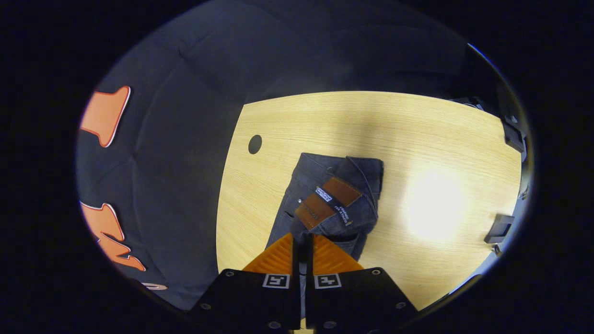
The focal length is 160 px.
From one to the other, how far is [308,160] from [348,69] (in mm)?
623

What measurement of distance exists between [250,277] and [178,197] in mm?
455

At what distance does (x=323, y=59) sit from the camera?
0.494 meters

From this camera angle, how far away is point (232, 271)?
0.208ft

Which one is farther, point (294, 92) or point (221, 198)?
point (294, 92)

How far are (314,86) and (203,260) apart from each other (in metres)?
1.021

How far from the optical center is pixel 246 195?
1.312 ft

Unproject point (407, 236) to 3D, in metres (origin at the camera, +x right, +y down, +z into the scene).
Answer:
(0.163, 0.117, 0.163)

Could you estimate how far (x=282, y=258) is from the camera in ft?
0.299

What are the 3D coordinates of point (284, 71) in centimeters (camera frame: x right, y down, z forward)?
(-5.1, -42.6, 49.9)

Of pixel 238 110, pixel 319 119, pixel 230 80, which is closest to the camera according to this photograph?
pixel 319 119

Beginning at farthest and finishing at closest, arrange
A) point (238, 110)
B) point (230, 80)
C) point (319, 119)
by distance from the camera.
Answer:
point (238, 110)
point (230, 80)
point (319, 119)

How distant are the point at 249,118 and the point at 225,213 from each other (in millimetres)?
370

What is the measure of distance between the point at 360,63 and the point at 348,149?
0.623 metres

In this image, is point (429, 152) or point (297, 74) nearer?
point (429, 152)

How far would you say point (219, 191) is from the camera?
50.0 centimetres

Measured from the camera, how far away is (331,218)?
0.413 feet

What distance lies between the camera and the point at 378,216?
0.653 feet

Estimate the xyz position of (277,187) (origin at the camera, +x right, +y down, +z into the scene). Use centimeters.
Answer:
(-4.4, 5.2, 33.7)

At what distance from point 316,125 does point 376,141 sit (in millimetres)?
129

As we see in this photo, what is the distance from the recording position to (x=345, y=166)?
23.3 centimetres

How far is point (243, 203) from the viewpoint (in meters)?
0.404
